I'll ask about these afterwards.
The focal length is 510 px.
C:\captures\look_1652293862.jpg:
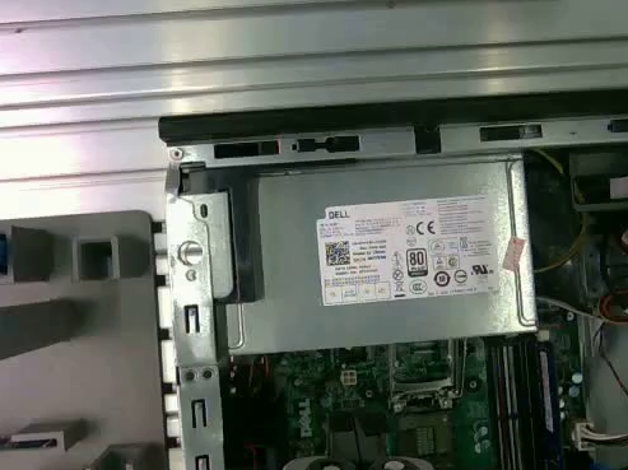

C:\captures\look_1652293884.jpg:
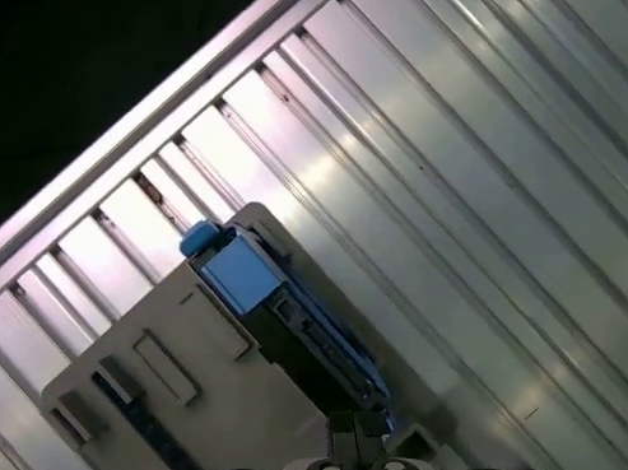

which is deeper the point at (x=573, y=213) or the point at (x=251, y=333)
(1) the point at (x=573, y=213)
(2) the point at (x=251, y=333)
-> 1
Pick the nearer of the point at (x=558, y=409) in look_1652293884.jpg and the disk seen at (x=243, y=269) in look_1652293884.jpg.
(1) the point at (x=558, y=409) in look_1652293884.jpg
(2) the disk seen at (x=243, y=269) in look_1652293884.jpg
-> 2
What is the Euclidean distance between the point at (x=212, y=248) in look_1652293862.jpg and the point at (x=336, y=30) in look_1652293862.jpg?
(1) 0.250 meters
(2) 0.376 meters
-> 1
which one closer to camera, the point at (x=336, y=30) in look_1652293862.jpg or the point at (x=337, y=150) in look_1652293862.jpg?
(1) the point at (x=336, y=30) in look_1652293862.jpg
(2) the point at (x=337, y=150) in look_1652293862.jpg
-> 2
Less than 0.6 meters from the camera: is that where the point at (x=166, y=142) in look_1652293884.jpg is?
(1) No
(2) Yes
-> 2
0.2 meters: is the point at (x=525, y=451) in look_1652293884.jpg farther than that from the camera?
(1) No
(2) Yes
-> 2
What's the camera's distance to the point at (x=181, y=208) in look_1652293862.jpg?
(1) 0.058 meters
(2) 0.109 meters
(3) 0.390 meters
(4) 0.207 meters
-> 4
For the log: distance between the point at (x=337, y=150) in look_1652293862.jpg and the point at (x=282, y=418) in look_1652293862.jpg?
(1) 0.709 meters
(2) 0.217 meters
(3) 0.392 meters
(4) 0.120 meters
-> 2
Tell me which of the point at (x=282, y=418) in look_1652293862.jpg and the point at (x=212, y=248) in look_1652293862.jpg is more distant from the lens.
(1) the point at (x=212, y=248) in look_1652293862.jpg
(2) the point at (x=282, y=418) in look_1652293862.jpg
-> 2
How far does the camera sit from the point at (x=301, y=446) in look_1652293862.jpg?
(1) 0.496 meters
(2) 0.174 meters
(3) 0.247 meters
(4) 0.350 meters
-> 4
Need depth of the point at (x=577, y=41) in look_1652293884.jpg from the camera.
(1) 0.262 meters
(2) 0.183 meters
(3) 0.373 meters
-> 3
